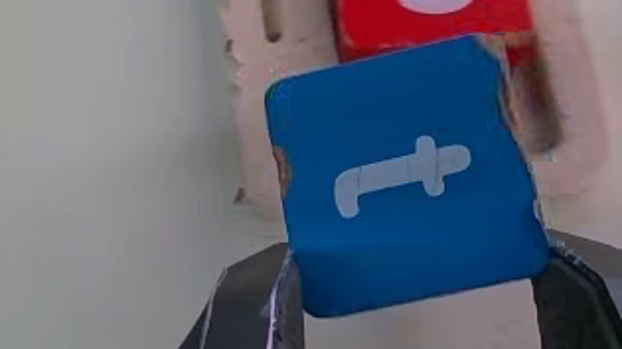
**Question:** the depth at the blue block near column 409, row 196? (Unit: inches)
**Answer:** 3.8 in

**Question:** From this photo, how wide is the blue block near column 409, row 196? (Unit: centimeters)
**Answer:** 3.0 cm

